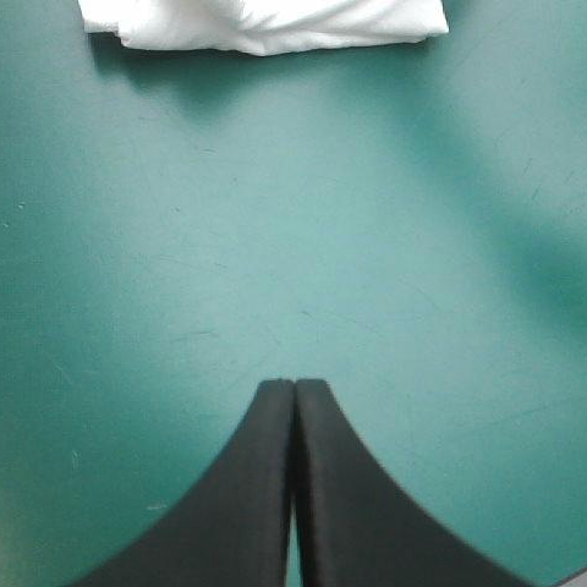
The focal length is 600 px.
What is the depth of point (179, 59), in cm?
39.5
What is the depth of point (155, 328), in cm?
34.9
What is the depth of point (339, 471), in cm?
8.3
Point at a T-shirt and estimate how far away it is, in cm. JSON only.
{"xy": [262, 26], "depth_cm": 38.5}
